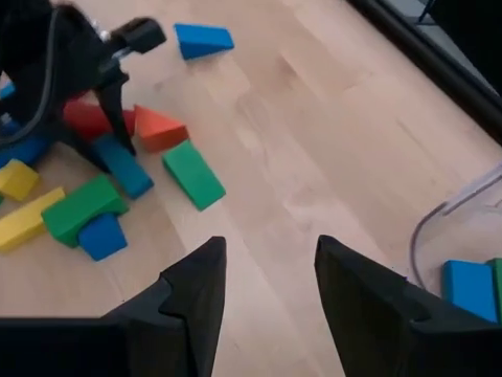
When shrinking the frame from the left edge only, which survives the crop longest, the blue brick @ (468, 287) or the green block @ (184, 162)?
the blue brick
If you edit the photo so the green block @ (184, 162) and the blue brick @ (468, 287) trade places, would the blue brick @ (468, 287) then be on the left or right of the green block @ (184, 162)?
left
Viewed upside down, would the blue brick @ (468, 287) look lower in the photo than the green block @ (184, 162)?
no
